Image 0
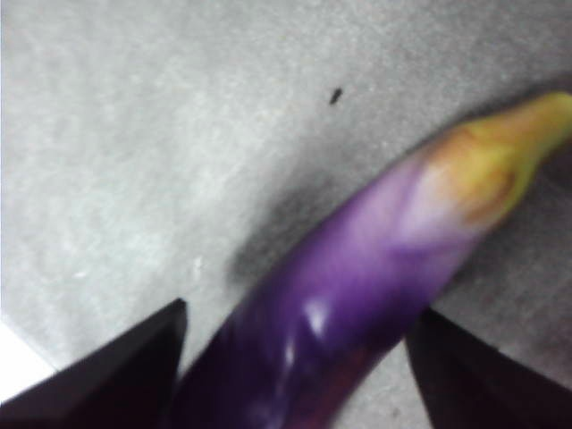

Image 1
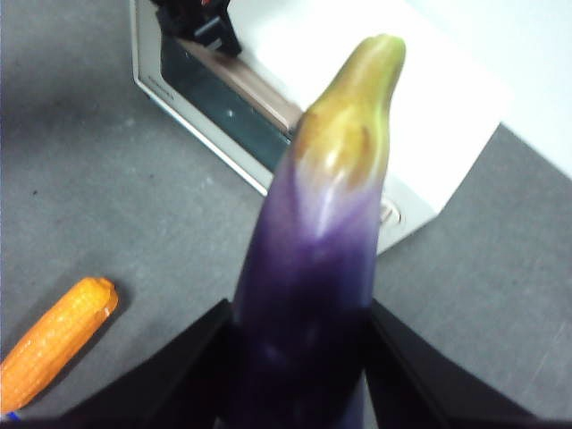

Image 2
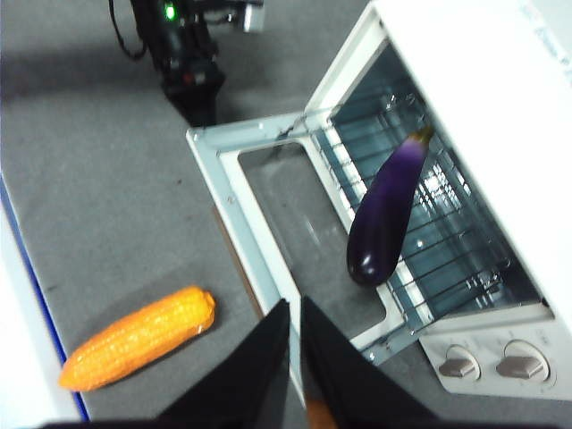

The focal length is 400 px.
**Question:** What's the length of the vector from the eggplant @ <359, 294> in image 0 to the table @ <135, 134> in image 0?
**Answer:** Around 0.092m.

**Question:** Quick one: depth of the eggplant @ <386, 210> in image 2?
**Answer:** Around 0.381m.

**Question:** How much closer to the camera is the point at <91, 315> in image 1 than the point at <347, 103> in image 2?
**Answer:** 0.072m.

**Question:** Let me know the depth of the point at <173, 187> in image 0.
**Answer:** Around 0.132m.

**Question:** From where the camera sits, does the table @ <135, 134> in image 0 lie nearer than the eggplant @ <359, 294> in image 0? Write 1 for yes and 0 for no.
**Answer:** 0

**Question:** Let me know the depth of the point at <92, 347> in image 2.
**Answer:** Around 0.333m.

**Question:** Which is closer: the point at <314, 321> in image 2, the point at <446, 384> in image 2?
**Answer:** The point at <314, 321> in image 2.

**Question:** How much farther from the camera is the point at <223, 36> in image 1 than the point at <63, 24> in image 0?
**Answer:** 0.205m.

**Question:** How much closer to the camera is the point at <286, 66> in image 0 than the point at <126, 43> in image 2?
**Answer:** 0.369m.

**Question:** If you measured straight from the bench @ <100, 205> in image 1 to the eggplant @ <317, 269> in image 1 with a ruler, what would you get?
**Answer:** Around 0.429m.

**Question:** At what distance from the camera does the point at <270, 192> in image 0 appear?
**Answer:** Around 0.123m.

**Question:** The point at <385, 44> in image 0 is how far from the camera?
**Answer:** Around 0.106m.

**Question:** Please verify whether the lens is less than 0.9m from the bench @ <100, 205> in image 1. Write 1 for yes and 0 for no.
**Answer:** 1

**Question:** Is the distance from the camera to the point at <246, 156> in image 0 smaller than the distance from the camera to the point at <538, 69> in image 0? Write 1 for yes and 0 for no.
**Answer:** 0

